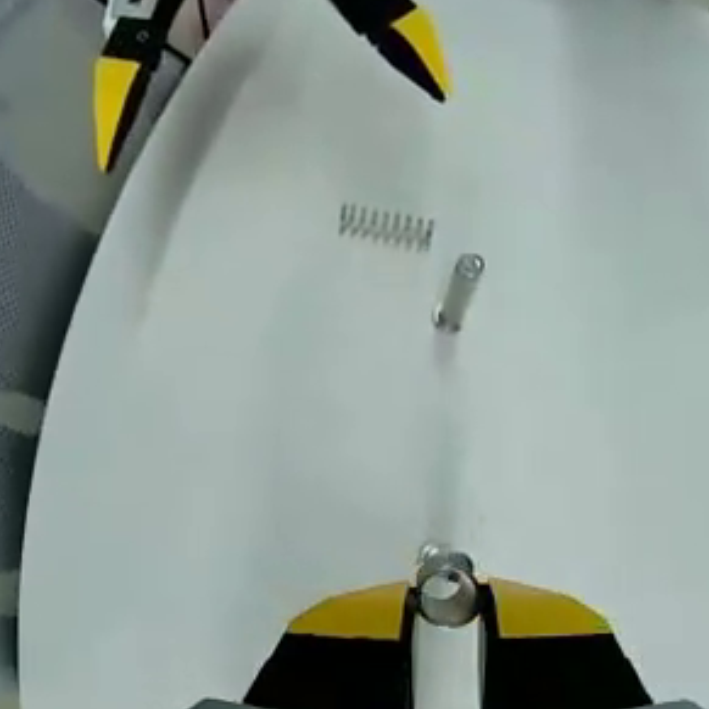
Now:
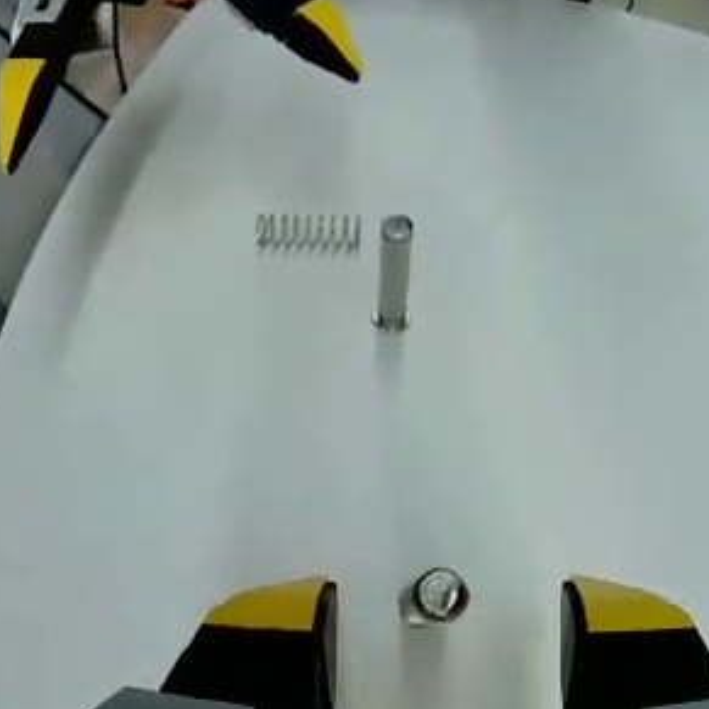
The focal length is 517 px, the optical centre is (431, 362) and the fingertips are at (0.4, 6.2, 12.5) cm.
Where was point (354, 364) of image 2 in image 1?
[411, 360]
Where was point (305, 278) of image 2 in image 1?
[373, 267]
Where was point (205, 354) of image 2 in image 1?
[281, 333]
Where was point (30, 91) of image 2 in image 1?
[126, 95]
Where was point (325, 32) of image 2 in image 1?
[416, 50]
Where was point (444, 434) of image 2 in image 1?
[480, 433]
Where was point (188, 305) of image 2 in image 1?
[267, 284]
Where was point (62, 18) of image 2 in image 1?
[156, 13]
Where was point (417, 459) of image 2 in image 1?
[456, 451]
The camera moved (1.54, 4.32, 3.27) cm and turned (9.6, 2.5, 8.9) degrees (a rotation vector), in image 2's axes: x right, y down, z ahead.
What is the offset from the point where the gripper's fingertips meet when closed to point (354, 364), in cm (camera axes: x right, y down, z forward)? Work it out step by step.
In image 1: (411, 360)
Lens distortion: small
With the camera's turn undone = (411, 360) rotated by (-9.6, -2.5, -8.9) degrees = (395, 452)
Shift in y = 452 - 364 = 88 px
Pixels from centre = 452 - 362 = 90 px
Depth = (focal length * move down - pixels from centre * move ahead) / shift = (517 * 4.32 - 90 * 3.27) / 88 = (2233.44 - 294.3) / 88 = 1939.14 / 88 = 22.0 cm
Right of the camera = (x - centre x) * depth / focal length = (354 - 431) * 22.0 / 517 = -3.3 cm
Down from the camera = (y - centre y) * depth / focal length = (364 - 362) * 22.0 / 517 = 0.1 cm
Offset = (right, down, depth) - fingertips = (-3.3, 0.1, 22.0) - (0.4, 6.2, 12.5) = (-3.7, -6.1, 9.5) cm
Between the fingers? no
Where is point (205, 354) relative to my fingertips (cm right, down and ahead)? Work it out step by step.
In image 1: (281, 333)
Lens distortion: large, but it mostly cancels out here
With the camera's turn undone = (281, 333) rotated by (-9.6, -2.5, -8.9) degrees = (259, 446)
Shift in y = 446 - 354 = 92 px
Pixels from centre = 446 - 362 = 84 px
Depth = (focal length * move down - pixels from centre * move ahead) / shift = (517 * 4.32 - 84 * 3.27) / 92 = (2233.44 - 274.68) / 92 = 1958.76 / 92 = 21.3 cm
Right of the camera ≈ -10.0 cm
Down from the camera ≈ -0.3 cm
Offset = (right, down, depth) - fingertips = (-10.0, -0.3, 21.3) - (0.4, 6.2, 12.5) = (-10.4, -6.5, 8.8) cm
Between the fingers? no
